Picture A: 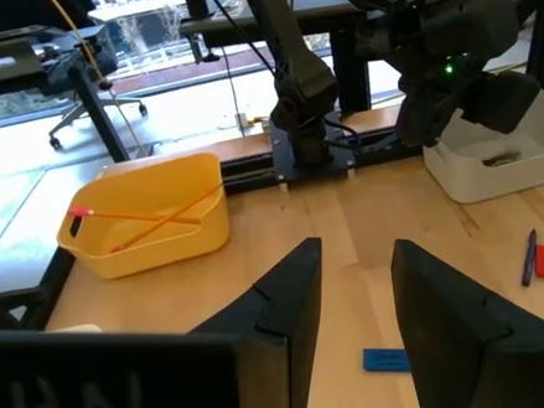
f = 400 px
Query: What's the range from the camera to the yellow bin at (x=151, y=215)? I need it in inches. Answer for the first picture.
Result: 24.0 inches
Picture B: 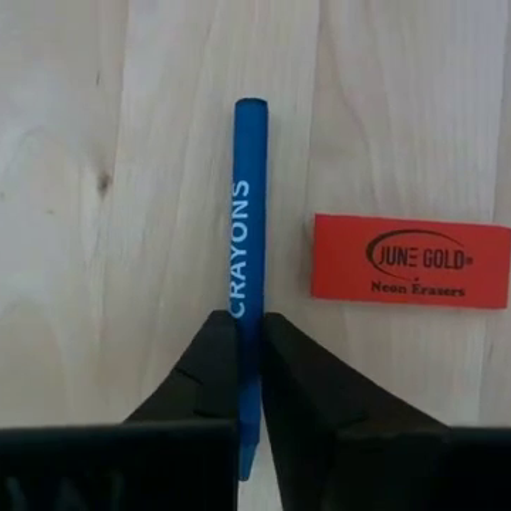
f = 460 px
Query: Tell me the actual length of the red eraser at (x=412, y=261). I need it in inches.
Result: 1.7 inches
